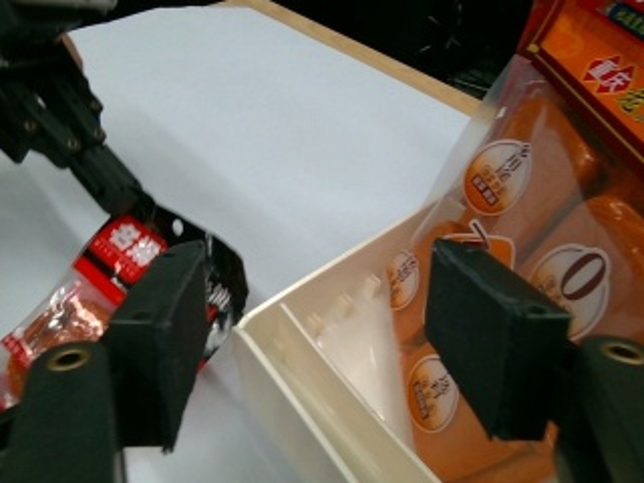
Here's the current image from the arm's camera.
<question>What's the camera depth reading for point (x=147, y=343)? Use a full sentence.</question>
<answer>Relative to the camera, point (x=147, y=343) sits at a depth of 0.064 m.</answer>
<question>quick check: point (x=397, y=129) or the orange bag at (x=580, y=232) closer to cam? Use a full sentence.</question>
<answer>Between the orange bag at (x=580, y=232) and point (x=397, y=129), the nearer to the camera turns out to be the orange bag at (x=580, y=232).</answer>
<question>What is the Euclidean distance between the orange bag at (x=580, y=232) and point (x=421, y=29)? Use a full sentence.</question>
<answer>The orange bag at (x=580, y=232) and point (x=421, y=29) are 1.678 m apart.</answer>
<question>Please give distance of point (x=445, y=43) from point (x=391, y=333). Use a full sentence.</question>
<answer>distance from point (x=445, y=43) to point (x=391, y=333) is roughly 1.845 m</answer>
